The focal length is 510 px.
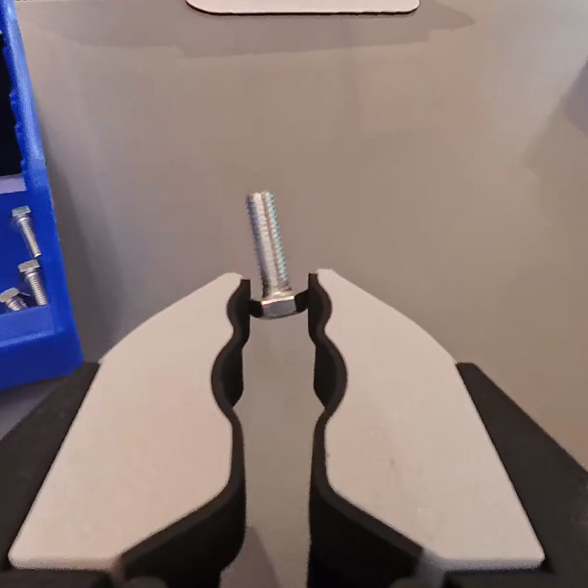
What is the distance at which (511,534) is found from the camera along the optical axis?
0.065m

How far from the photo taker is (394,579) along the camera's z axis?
0.066 meters

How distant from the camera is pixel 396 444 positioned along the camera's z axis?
7.7 centimetres

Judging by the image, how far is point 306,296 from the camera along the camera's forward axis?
0.416 ft
